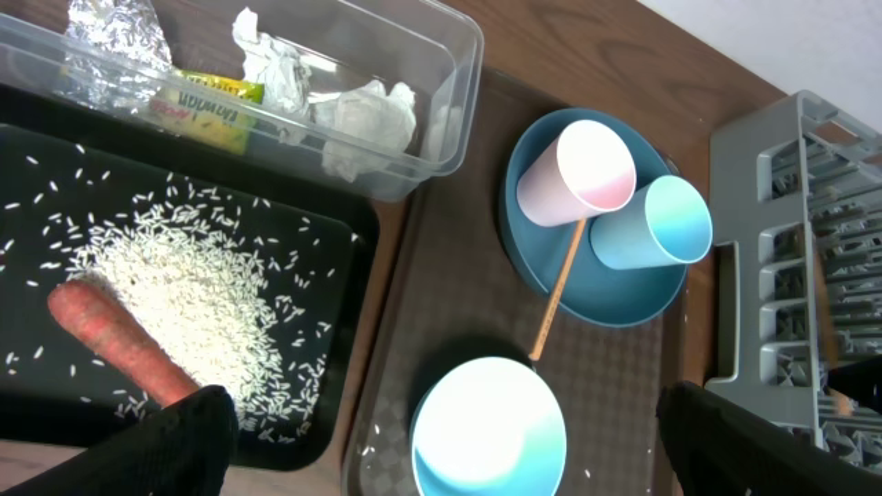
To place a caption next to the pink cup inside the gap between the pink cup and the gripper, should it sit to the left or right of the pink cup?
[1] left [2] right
1
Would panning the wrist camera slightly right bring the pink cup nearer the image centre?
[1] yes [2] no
1
